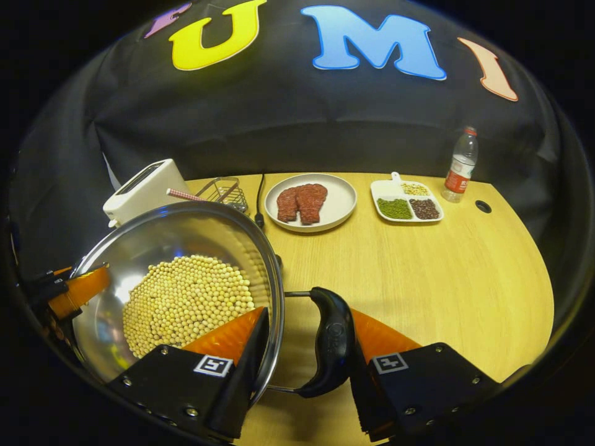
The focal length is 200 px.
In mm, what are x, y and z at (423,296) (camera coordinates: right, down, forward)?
(197, 128, 244)

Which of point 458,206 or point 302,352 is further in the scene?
point 458,206

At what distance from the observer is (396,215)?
0.381m

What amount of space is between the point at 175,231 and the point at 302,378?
26.7 centimetres

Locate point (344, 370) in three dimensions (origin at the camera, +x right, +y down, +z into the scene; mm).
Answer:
(24, 84, 72)

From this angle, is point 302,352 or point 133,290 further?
point 302,352

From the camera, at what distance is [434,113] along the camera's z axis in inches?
14.16

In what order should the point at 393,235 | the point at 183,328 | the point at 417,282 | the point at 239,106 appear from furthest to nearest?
the point at 239,106
the point at 393,235
the point at 417,282
the point at 183,328

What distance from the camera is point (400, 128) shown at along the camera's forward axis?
0.425 metres

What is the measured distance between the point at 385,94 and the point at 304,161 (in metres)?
0.325

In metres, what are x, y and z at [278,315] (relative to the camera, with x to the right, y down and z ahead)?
(-0.011, 0.060, 0.102)

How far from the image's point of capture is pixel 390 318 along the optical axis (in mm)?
233

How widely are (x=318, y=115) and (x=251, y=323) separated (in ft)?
1.720

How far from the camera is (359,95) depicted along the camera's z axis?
386 mm

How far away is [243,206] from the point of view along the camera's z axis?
445 millimetres

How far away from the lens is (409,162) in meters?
0.491

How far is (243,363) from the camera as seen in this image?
6.6 cm

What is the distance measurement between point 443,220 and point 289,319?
1.285 feet

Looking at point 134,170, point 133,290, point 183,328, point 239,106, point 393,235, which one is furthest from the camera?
point 134,170

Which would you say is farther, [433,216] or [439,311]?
[433,216]

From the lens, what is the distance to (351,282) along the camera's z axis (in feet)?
0.968

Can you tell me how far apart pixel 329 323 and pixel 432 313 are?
23.2 centimetres

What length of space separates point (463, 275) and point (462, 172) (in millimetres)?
278
